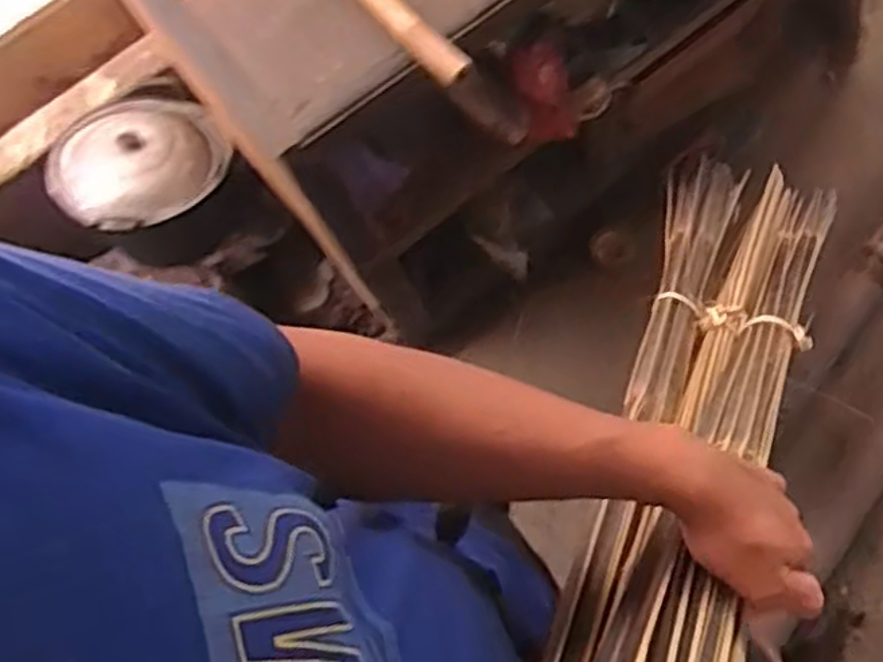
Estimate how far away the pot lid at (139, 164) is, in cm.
139.6
